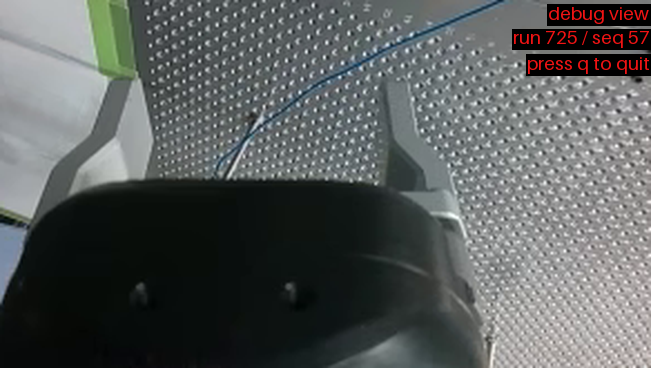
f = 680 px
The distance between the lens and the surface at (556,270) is 33 inches.
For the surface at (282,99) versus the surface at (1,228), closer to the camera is the surface at (282,99).
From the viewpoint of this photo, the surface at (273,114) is 31 inches away.
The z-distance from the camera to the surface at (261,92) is 30 inches.
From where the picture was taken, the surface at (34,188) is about 43 inches away.
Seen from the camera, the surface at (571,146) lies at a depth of 27 inches.
